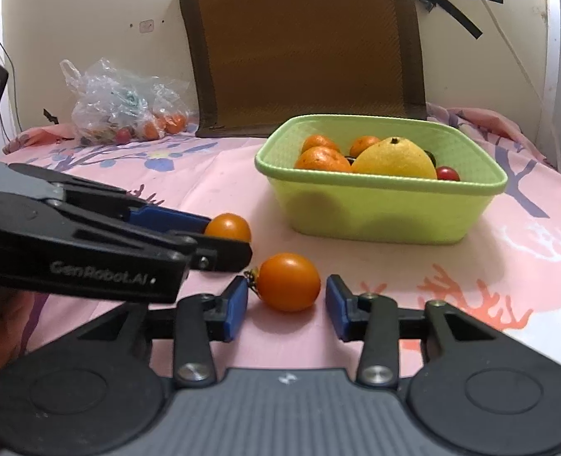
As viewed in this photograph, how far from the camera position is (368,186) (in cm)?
16.6

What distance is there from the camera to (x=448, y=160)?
10.56 inches

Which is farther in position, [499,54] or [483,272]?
[499,54]

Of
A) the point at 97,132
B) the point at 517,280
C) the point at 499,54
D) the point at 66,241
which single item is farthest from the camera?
the point at 97,132

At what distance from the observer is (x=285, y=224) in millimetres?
230

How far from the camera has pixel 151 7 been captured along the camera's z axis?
44.3cm

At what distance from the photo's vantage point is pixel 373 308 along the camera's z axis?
9.1cm

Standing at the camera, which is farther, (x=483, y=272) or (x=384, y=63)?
(x=384, y=63)

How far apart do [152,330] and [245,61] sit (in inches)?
19.07

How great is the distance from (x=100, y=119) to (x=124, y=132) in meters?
0.06

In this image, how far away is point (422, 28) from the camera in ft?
1.25

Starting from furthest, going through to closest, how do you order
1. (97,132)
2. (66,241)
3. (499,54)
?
1. (97,132)
2. (499,54)
3. (66,241)

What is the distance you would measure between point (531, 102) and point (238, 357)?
0.61 meters

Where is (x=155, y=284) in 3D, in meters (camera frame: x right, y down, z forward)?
(-0.043, 0.020, 0.100)

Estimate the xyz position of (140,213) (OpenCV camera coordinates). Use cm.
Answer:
(-8.3, -0.8, 17.1)

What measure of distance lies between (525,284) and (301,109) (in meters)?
0.42

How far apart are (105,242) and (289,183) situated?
0.374ft

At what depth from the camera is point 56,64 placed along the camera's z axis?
53.9 cm

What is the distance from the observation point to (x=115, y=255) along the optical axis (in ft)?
0.29

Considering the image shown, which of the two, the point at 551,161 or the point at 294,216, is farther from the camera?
the point at 551,161

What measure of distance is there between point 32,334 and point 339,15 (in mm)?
521

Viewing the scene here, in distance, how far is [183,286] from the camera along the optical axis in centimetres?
17.6

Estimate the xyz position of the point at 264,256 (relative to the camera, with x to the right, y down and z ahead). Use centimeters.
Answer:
(-1.0, 1.9, 20.0)
